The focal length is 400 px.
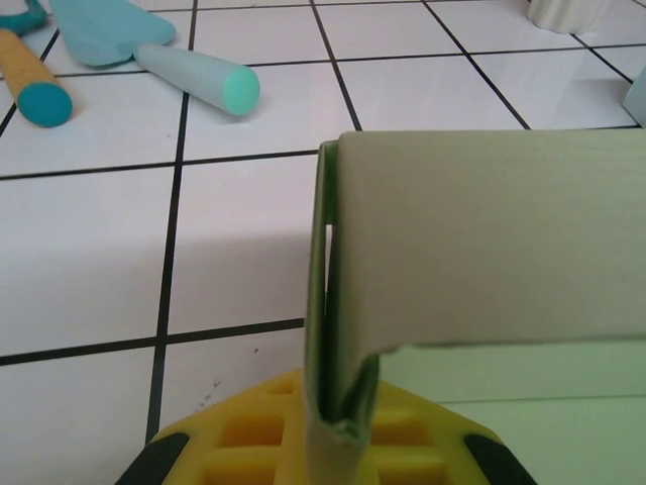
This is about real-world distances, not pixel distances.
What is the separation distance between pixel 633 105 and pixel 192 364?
28.6cm

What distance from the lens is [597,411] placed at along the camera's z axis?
0.131 m

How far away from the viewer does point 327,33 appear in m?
0.308

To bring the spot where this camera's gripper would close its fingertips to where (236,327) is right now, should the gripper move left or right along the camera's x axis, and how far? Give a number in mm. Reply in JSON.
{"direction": "left", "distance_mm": 33}

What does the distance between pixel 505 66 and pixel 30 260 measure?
1.011 ft

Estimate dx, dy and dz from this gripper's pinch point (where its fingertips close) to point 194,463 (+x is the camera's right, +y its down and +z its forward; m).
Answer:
(-0.019, -0.003, -0.038)

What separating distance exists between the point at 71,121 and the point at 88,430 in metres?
0.180

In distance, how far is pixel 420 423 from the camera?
6.8cm

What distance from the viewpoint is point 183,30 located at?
1.002 feet

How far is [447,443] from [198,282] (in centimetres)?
12.3

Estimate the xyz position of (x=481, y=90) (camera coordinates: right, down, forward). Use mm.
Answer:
(105, -101, 260)

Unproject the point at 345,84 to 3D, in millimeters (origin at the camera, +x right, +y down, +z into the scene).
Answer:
(16, -105, 261)

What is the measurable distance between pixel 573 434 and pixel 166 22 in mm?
339

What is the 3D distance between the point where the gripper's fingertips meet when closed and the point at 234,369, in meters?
0.056

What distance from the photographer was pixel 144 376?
0.136 meters

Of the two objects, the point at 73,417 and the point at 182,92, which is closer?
the point at 73,417

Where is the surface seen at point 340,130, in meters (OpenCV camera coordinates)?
(0.011, -0.065, 0.228)

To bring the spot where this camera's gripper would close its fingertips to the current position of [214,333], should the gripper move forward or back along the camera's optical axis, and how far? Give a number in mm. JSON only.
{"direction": "forward", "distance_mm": 53}

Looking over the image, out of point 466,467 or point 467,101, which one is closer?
point 466,467

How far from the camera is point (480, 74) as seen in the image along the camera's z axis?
27.4 centimetres

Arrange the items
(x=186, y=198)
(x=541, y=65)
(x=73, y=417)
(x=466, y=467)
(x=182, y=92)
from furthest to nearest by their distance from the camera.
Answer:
(x=541, y=65) > (x=182, y=92) > (x=186, y=198) > (x=73, y=417) > (x=466, y=467)

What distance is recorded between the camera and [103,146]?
0.214 meters

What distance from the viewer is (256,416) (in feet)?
0.230

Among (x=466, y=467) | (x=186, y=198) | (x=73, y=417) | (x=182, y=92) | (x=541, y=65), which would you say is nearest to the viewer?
(x=466, y=467)

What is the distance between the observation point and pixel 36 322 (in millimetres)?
148

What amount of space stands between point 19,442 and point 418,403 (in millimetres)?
125

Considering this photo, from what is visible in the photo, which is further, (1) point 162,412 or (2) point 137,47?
(2) point 137,47
